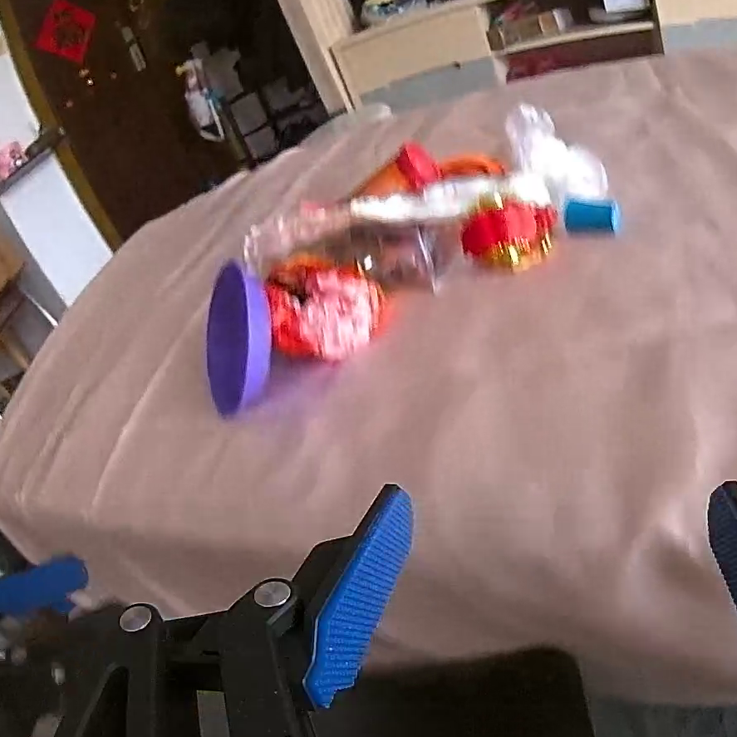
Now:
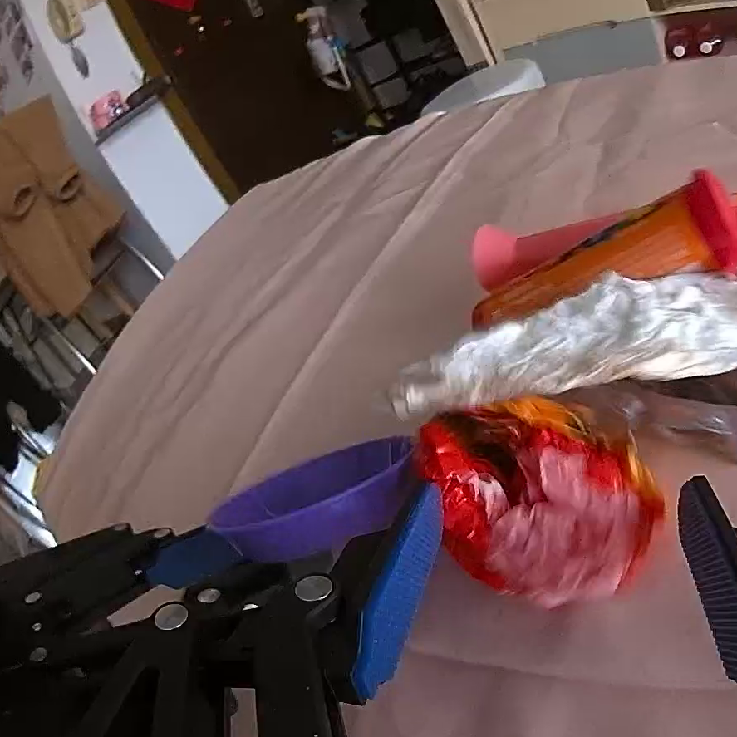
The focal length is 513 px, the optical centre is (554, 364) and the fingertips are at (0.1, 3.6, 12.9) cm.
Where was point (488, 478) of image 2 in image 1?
[293, 300]
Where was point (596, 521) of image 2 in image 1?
[348, 295]
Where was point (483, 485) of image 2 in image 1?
[291, 301]
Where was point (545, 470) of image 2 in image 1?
[313, 281]
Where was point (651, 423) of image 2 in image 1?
[381, 269]
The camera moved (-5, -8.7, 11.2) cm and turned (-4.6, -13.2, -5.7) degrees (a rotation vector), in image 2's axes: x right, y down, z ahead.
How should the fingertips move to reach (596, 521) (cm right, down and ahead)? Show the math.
In image 1: (348, 295)
Lens distortion: small
Corrected for the turn = (348, 295) rotated by (4.6, 13.2, 5.7) degrees = (483, 244)
Shift in y = 244 - 521 = -277 px
Pixels from centre = 244 - 364 = -120 px
Depth = (focal length * move down - pixels from centre * move ahead) / shift = (513 * (-8.7) - (-120) * 11.2) / (-277) = (-4463.1 - (-1344)) / (-277) = -3119.1 / (-277) = 11.3 cm
Right of the camera = (x - centre x) * depth / focal length = (596 - 554) * 11.3 / 513 = 0.9 cm
Down from the camera = (y - centre y) * depth / focal length = (521 - 364) * 11.3 / 513 = 3.5 cm
From the fingertips = (right, down, depth) - fingertips = (0.9, 3.5, 11.3) - (0.1, 3.6, 12.9) = (0.8, -0.1, -1.6) cm
Between the fingers? yes
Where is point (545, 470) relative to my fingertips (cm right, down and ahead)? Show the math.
In image 1: (313, 281)
Lens distortion: noticeable, but triangulation still works here
Corrected for the turn = (313, 281) rotated by (4.6, 13.2, 5.7) degrees = (453, 229)
Shift in y = 229 - 470 = -241 px
Pixels from centre = 229 - 364 = -135 px
Depth = (focal length * move down - pixels from centre * move ahead) / shift = (513 * (-8.7) - (-135) * 11.2) / (-241) = (-4463.1 - (-1512)) / (-241) = -2951.1 / (-241) = 12.2 cm
Right of the camera = (x - centre x) * depth / focal length = (545 - 554) * 12.2 / 513 = -0.2 cm
Down from the camera = (y - centre y) * depth / focal length = (470 - 364) * 12.2 / 513 = 2.5 cm
From the fingertips = (right, down, depth) - fingertips = (-0.2, 2.5, 12.2) - (0.1, 3.6, 12.9) = (-0.3, -1.1, -0.7) cm
Between the fingers? maybe
